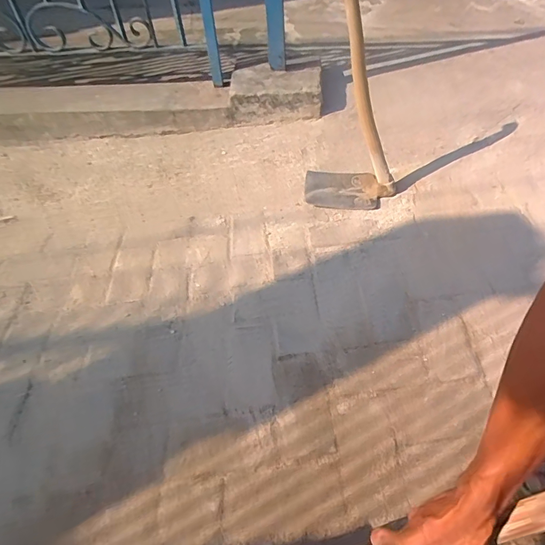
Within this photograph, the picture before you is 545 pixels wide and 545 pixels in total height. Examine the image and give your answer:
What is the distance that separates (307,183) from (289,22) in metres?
1.124

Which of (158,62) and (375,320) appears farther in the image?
(158,62)

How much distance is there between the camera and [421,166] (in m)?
1.283

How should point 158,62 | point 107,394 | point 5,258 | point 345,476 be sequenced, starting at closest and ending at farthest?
point 345,476
point 107,394
point 5,258
point 158,62

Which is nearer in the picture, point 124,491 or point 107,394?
point 124,491

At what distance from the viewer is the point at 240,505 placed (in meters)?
0.721

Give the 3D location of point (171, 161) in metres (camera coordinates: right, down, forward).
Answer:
(-0.337, -0.378, 1.420)

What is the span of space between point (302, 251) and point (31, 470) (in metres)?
0.729

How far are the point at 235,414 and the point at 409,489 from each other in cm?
34.6

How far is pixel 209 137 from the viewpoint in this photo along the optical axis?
1.445m

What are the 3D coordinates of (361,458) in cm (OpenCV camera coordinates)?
(16.1, 33.3, 73.9)

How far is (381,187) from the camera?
47.90 inches

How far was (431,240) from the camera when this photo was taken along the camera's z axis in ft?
3.542

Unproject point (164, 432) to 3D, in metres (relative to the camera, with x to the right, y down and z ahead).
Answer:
(-0.199, 0.301, 0.809)

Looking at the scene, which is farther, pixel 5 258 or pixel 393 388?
pixel 5 258

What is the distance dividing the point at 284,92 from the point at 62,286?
0.906m

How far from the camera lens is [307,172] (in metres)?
1.283

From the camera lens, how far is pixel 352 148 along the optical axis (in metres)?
1.344

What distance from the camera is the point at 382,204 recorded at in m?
1.198

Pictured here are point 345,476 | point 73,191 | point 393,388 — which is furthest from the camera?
point 73,191

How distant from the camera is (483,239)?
1057mm

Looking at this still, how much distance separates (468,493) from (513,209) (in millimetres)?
960

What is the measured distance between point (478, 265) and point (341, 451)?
1.875 ft
